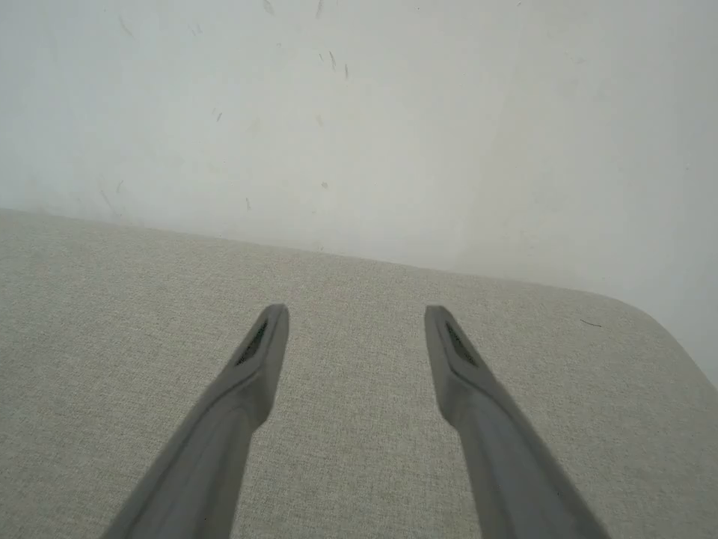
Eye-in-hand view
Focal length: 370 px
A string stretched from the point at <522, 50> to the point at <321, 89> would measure 24.5 cm.
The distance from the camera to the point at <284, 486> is 21.5 cm.
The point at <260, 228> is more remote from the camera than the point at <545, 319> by 22.2 cm.
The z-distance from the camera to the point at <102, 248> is 42.5 cm.
